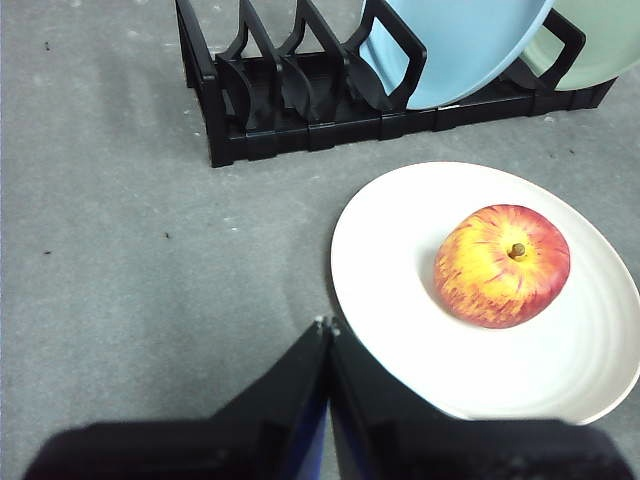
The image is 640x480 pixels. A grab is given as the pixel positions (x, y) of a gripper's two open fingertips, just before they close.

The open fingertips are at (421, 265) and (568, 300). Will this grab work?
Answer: Yes

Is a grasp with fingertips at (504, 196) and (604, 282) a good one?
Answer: No

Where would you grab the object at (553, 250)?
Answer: [[433, 229], [564, 318]]

